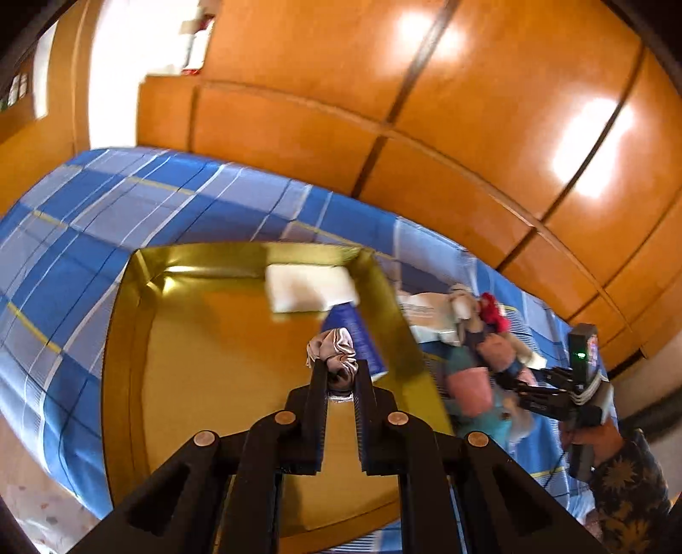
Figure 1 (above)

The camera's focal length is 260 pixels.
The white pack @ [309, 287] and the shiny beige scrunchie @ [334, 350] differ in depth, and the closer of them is the shiny beige scrunchie.
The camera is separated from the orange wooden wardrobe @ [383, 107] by 14in.
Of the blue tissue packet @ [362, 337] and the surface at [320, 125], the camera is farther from the surface at [320, 125].
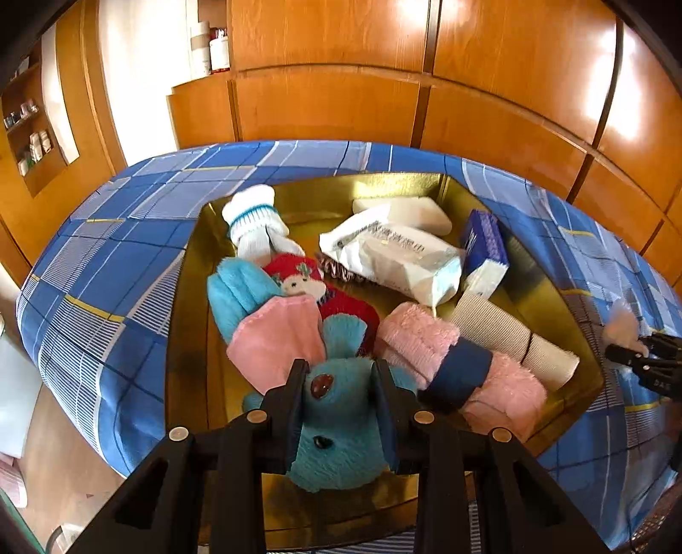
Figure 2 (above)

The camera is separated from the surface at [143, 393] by 6in.
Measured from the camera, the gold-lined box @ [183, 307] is 6in away.
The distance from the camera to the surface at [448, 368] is 6in.
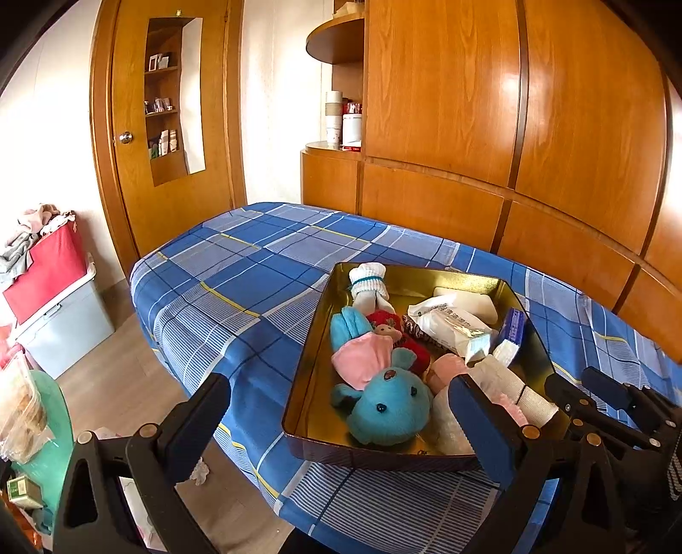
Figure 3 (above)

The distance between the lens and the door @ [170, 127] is 63in.
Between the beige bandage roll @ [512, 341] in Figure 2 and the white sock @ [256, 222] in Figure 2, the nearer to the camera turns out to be the beige bandage roll.
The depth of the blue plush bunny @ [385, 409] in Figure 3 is 8in.
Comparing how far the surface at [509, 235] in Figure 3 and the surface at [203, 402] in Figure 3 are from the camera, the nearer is the surface at [203, 402] in Figure 3.
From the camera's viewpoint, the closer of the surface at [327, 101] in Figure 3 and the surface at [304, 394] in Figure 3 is the surface at [304, 394] in Figure 3.
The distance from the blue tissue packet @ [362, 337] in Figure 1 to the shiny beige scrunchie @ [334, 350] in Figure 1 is 4in.
